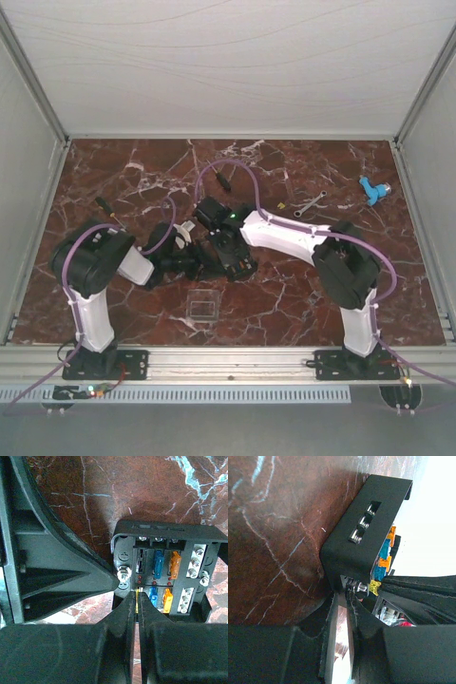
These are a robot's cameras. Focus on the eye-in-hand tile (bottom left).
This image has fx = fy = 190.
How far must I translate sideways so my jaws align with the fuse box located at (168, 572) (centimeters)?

3 to the right

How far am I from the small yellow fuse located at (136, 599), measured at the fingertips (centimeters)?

2

